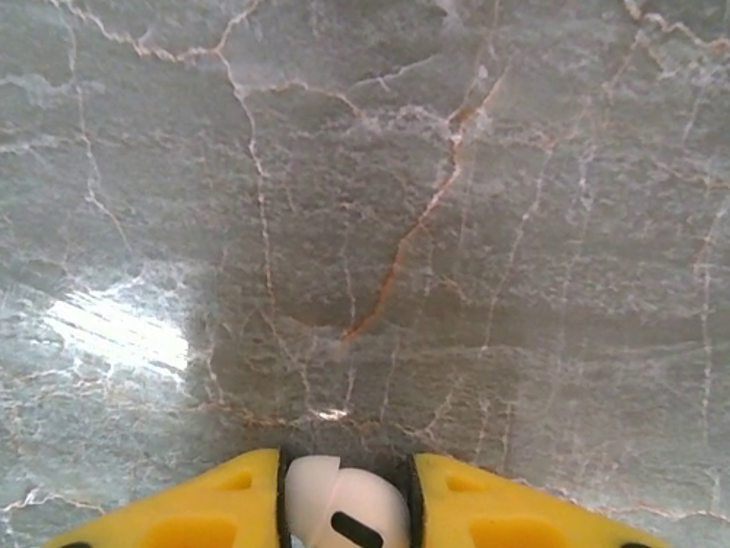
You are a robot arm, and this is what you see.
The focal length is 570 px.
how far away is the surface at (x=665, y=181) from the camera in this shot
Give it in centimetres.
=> The camera is 7.7cm from the surface at (x=665, y=181).
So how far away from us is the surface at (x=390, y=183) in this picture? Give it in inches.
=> The surface at (x=390, y=183) sits about 3.0in away.
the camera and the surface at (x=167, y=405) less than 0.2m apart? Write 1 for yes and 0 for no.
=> 1
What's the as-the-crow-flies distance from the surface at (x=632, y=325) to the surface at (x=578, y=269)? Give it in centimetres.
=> They're about 1.3cm apart.
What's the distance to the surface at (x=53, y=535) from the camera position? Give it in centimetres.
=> The depth is 9.9cm.
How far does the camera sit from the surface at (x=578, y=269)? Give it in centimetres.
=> About 8.2cm.
